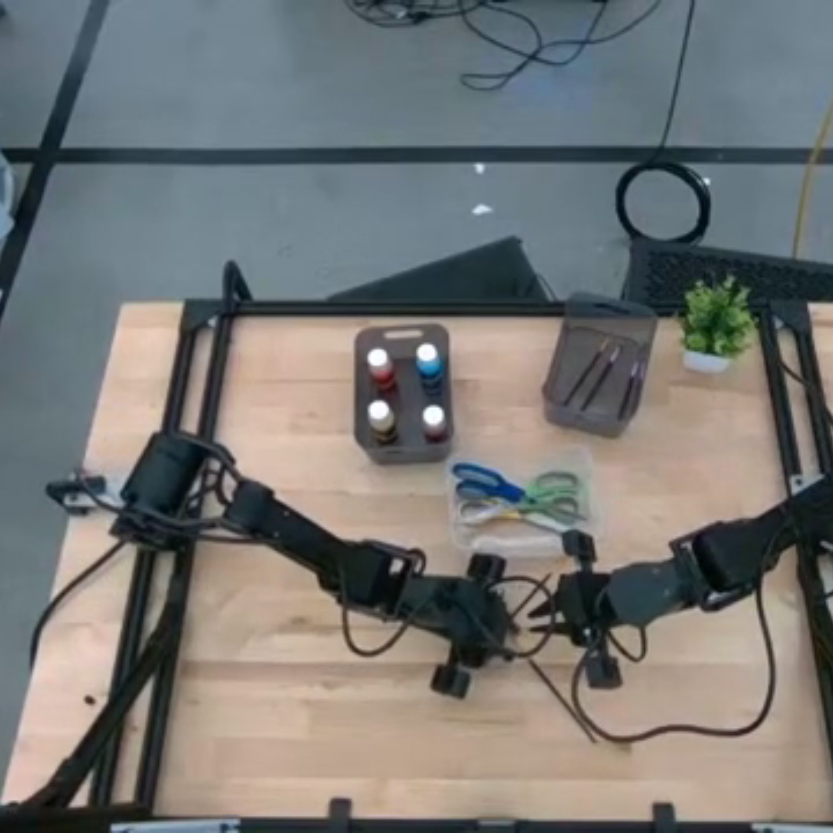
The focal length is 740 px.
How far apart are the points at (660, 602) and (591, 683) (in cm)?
13.4
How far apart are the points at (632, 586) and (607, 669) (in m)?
0.118
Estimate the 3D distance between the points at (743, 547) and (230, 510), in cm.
51.0
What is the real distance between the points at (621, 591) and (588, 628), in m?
0.067
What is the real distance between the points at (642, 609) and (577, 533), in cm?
15.4
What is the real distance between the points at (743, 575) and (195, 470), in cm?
55.2
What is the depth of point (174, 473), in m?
0.689
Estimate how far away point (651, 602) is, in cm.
71.0
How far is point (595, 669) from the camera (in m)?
0.775
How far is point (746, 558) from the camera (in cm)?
74.6
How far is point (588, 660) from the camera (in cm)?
78.2
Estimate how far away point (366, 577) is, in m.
0.822
